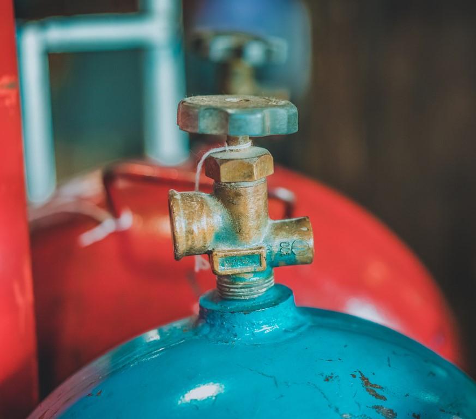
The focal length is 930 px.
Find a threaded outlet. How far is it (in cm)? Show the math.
Position in the image: (243, 287)
Edge pixels: (216, 288), (273, 284)
Span in pixels = √((273 - 216)² + (288 - 284)²) = 57 px
Physical span ≈ 3.0 cm
Distance from the camera = focal length × physical span / span in pixels = 930 × 3.0 / 57 = 48.9 cm
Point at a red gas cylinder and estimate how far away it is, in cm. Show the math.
Position in the image: (158, 290)
Edge pixels: (34, 261), (426, 270)
Span in pixels = √((426 - 34)² + (270 - 261)²) = 392 px
Physical span ≈ 28.6 cm
Distance from the camera = focal length × physical span / span in pixels = 930 × 28.6 / 392 = 67.9 cm
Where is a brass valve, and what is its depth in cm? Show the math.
Position in the image: (237, 197)
Edge pixels: (230, 97), (245, 297)
Span in pixels = √((245 - 230)² + (297 - 97)²) = 201 px
Physical span ≈ 10.4 cm
Distance from the camera = focal length × physical span / span in pixels = 930 × 10.4 / 201 = 48.1 cm
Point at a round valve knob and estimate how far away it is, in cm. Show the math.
Position in the image: (236, 115)
Edge pixels: (178, 113), (296, 118)
Span in pixels = √((296 - 178)² + (118 - 113)²) = 118 px
Physical span ≈ 5.9 cm
Distance from the camera = focal length × physical span / span in pixels = 930 × 5.9 / 118 = 46.5 cm
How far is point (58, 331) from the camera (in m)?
0.628
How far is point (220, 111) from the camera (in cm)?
45.5
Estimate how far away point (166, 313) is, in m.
0.622
